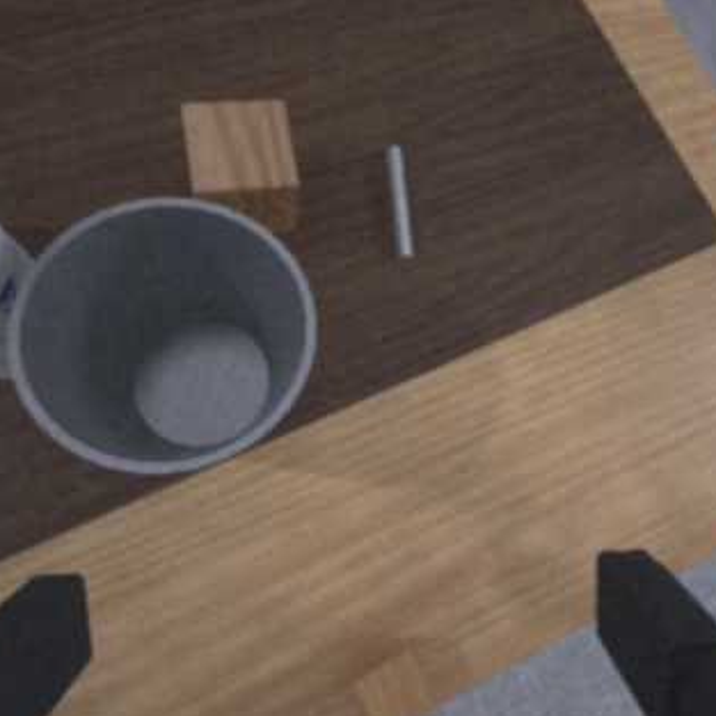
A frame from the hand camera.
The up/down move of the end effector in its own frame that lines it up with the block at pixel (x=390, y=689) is 0.09 meters down.
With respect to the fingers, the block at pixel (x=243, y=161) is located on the left.
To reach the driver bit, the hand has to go right.
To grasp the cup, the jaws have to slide left.
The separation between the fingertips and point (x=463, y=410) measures 0.17 meters.
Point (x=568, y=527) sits 0.19 meters from the gripper's fingertips.
